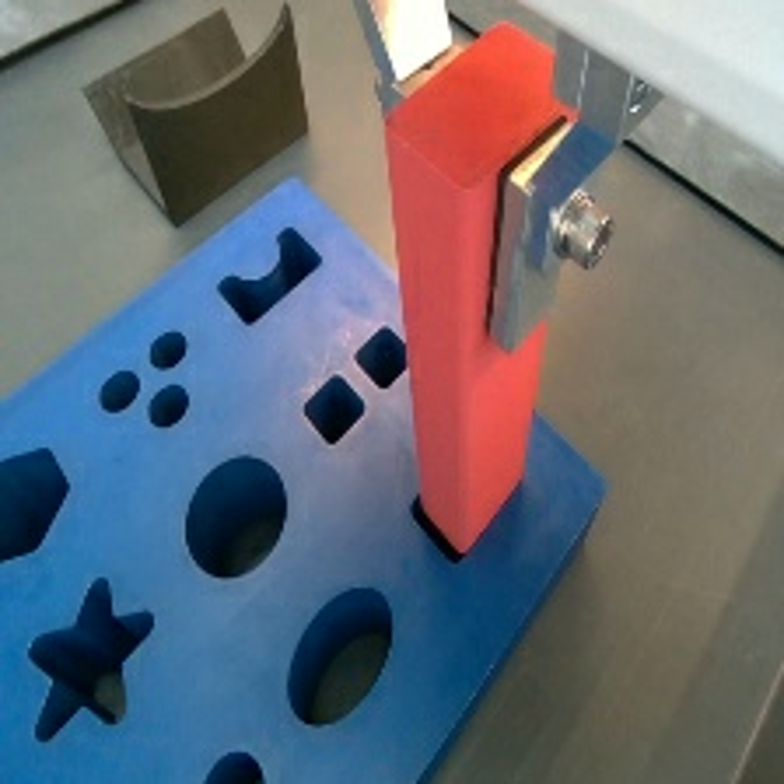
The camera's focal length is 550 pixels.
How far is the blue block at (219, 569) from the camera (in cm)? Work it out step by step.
Actual size ≈ 22.6 cm
Endpoints: (31, 386), (428, 772)
Size in the image = √((428 − 31)² + (772 − 386)²) = 554 px
Distance = focal length × actual size ÷ size in the image = 550 × 22.6 ÷ 554 = 22.4 cm
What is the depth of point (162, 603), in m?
0.217
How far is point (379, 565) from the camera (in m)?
0.226
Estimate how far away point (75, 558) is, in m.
0.224
